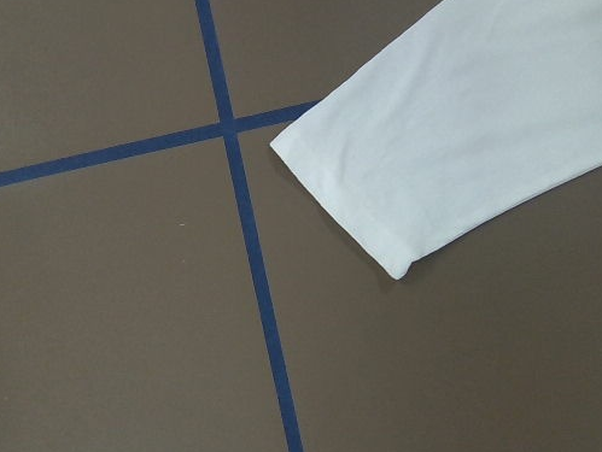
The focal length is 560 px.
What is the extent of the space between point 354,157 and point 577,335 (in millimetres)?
192

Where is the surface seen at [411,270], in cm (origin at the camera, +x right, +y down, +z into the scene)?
(7.6, 3.1, 38.6)

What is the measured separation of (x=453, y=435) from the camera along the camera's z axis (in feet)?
1.252

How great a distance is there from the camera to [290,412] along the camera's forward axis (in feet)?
1.256

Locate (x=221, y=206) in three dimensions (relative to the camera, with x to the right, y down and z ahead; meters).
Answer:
(-0.056, -0.013, 0.389)

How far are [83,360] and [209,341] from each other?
89 millimetres

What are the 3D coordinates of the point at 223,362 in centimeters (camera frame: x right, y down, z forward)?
(-5.3, 9.4, 38.5)

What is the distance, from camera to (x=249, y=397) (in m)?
0.384

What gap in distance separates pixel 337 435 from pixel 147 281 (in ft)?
0.550

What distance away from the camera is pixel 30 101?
39.4cm

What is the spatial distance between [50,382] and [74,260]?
87 mm

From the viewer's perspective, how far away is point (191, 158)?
39.1 centimetres

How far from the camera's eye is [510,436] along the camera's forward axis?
38.1 centimetres

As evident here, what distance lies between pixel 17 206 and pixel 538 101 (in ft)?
1.213

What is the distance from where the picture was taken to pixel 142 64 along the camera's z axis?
1.293 ft

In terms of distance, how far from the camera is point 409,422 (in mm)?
382

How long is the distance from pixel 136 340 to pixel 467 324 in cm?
22.7

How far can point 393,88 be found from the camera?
0.391 m
